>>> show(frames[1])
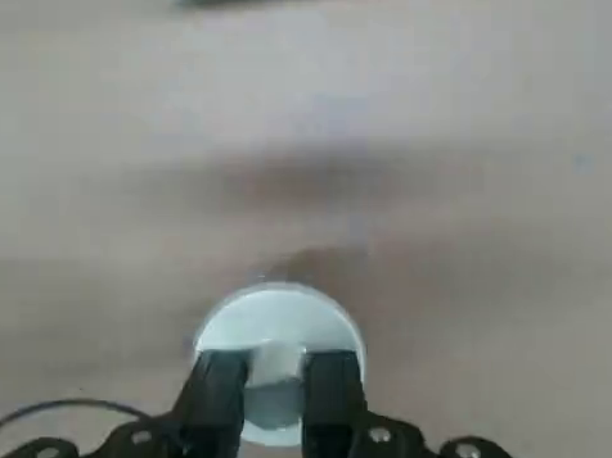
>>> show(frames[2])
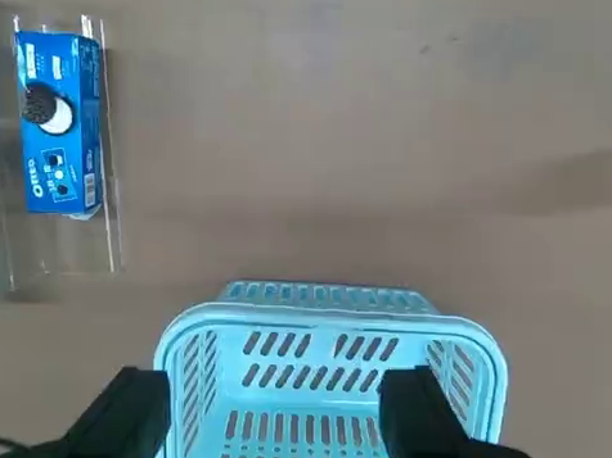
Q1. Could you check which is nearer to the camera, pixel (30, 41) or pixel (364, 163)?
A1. pixel (30, 41)

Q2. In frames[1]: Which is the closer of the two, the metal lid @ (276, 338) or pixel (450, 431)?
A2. the metal lid @ (276, 338)

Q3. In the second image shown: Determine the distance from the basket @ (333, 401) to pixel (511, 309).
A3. approx. 0.257 m

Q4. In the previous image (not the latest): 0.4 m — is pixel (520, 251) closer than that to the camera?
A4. yes

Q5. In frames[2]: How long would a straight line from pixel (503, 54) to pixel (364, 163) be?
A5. approx. 0.198 m

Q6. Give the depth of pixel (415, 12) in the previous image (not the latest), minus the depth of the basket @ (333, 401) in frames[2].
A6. -0.417 m

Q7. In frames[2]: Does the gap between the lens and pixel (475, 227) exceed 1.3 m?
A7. no

